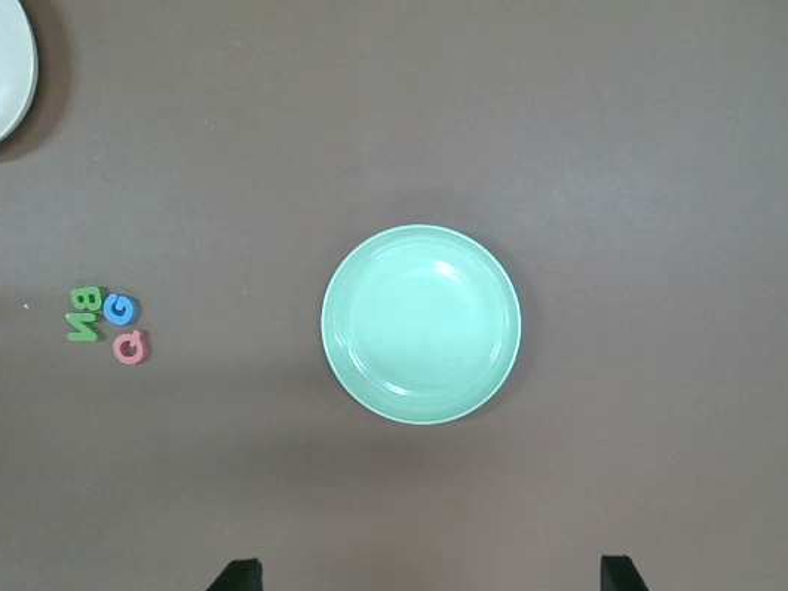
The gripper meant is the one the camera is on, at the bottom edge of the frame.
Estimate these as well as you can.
Operator: The distance from the gripper fingertips to the green plate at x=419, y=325 is what?
[A] 203 millimetres [B] 94 millimetres [C] 944 millimetres [D] 438 millimetres
Robot: [D] 438 millimetres
